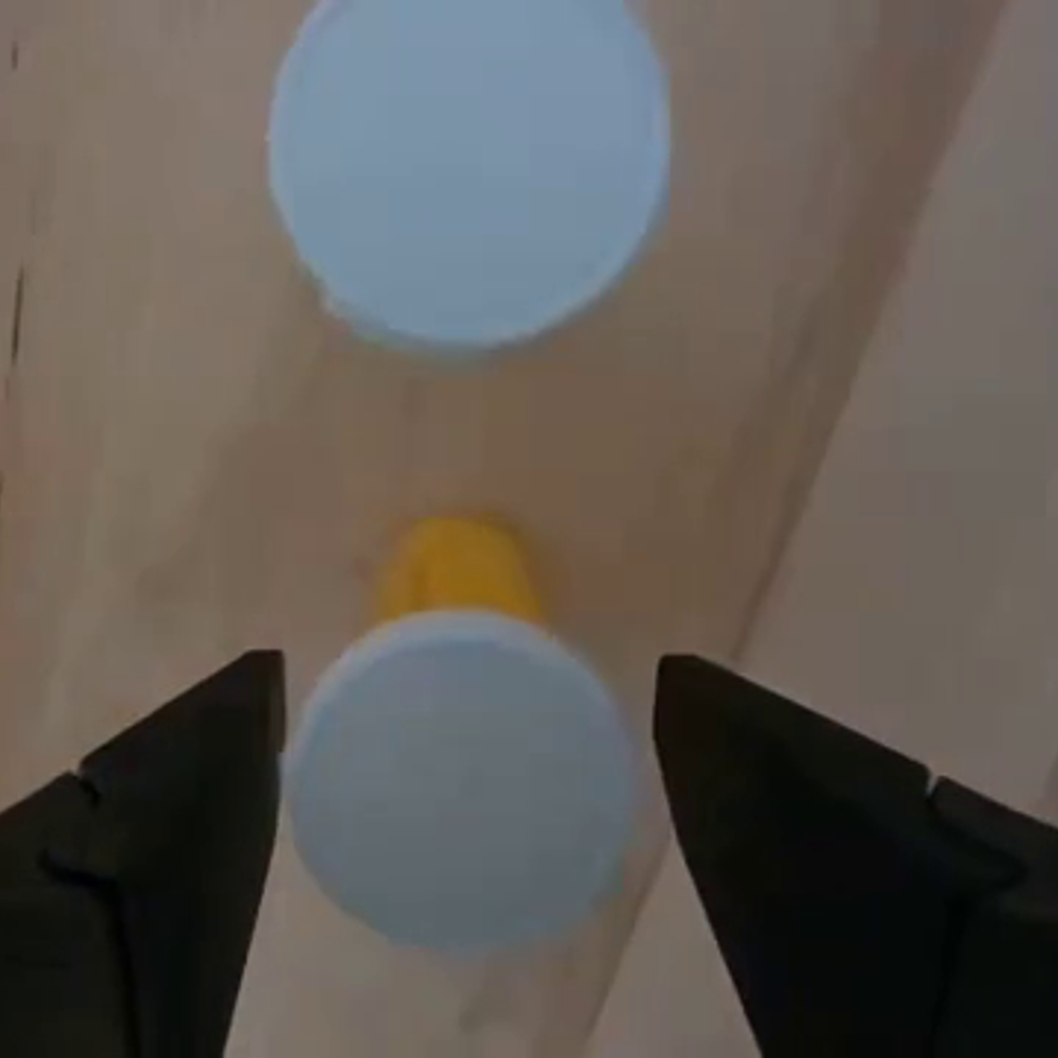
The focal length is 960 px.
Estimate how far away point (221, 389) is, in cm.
12.7
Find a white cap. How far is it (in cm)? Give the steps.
Position in the image: (462, 750)
Edge pixels: (286, 781), (633, 781)
Apparent span = 633 - 286 = 347 px
True span ≈ 2.8 cm
Distance = focal length * true span / apparent span = 960 * 2.8 / 347 = 7.7 cm
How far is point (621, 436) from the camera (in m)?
0.13
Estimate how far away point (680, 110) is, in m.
0.12
